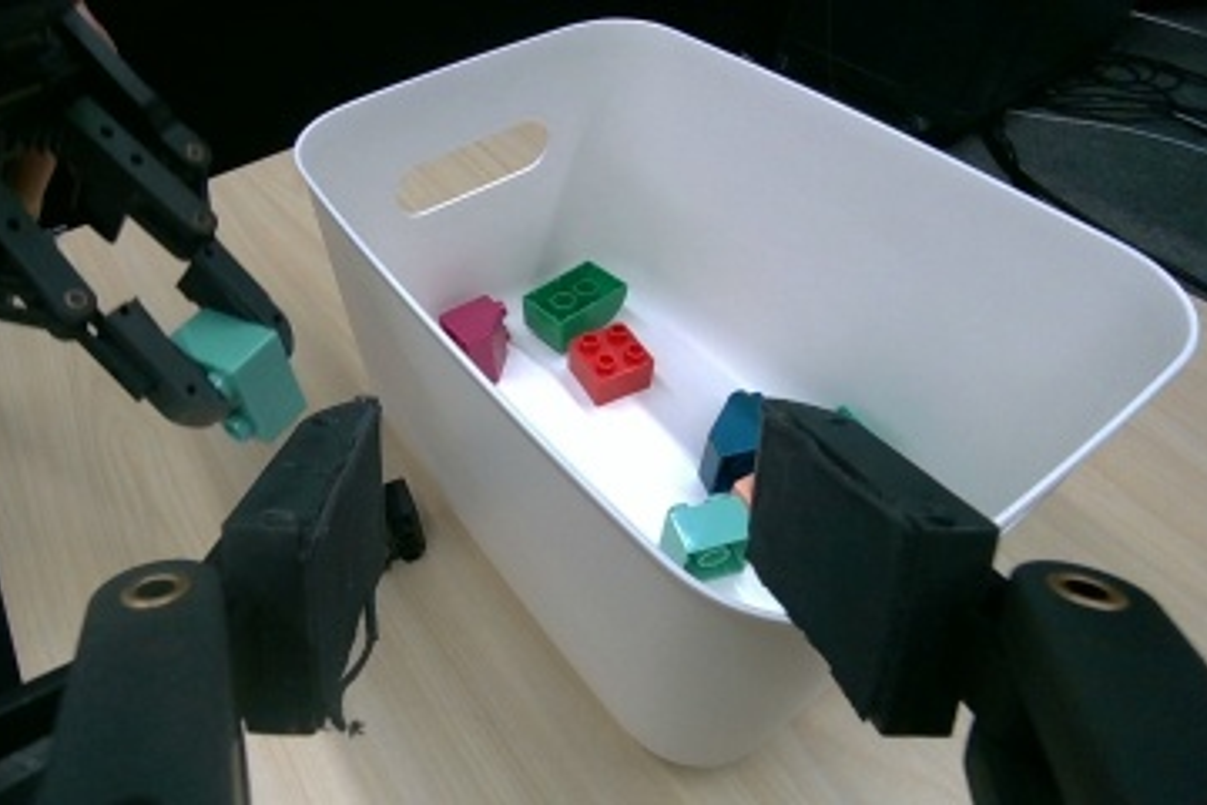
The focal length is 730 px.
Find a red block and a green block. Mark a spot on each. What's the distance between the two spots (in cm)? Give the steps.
Red block: at (611, 360), depth ≈ 35.8 cm
Green block: at (571, 306), depth ≈ 38.3 cm
Difference in the image plane ≈ 3.4 cm
Depth difference = 38.3 - 35.8 = 2.5 cm
Distance = √(difference in the image plane² + depth difference²) = √(3.4² + 2.5²) = 4.2 cm
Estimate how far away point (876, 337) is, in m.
0.30
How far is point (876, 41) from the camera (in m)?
1.58
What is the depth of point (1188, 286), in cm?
131.8
